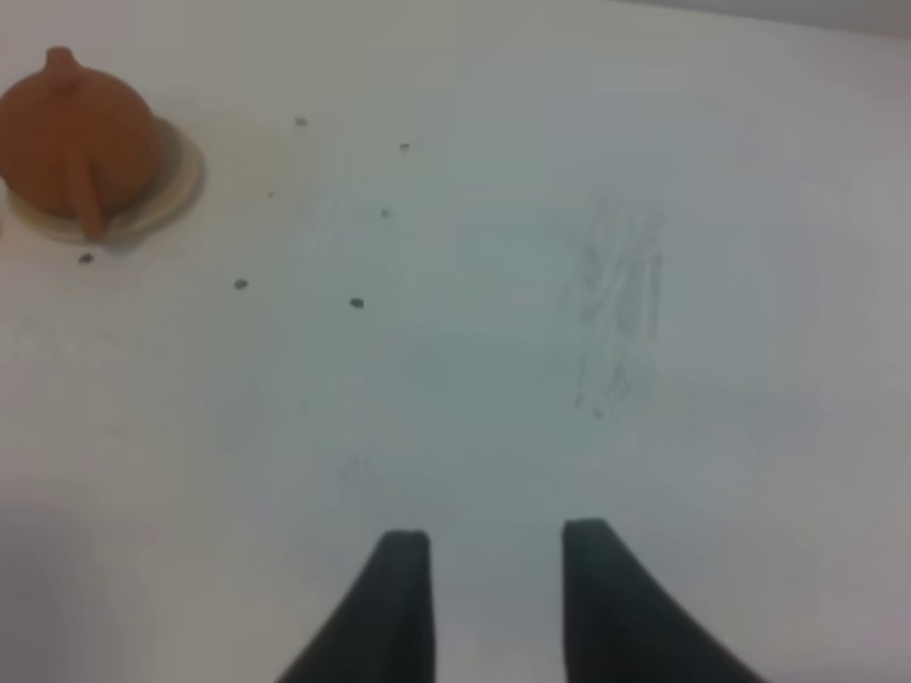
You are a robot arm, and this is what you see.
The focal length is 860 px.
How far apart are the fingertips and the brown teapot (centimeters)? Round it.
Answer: approximately 41 cm
